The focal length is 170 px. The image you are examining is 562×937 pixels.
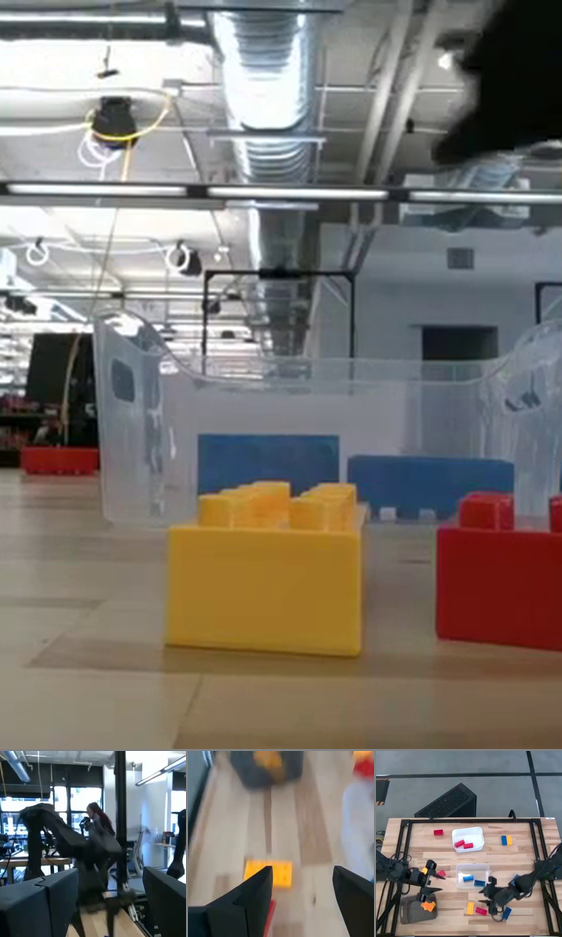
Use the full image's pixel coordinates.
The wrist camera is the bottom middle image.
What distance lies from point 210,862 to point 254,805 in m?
0.129

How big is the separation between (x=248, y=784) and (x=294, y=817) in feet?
0.366

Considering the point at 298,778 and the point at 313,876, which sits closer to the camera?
the point at 313,876

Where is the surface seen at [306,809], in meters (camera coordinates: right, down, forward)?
(0.045, -0.061, 0.294)

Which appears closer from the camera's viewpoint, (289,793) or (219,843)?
(219,843)

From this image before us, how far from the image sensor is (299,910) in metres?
0.212

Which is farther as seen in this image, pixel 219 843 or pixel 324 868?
pixel 219 843

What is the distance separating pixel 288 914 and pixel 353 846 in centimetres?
13.5

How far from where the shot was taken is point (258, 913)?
7.3cm

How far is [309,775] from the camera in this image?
338mm

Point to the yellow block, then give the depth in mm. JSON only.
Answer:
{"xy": [282, 874], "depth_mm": 218}

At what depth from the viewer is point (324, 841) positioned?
0.257 m

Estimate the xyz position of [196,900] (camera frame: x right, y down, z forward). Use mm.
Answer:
(-120, 81, 238)

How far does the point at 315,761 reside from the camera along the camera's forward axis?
35.8 cm

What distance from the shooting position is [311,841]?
10.24 inches

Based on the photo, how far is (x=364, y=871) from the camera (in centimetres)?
22.5

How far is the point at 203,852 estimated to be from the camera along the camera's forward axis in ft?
0.912

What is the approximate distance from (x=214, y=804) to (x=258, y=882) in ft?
0.975
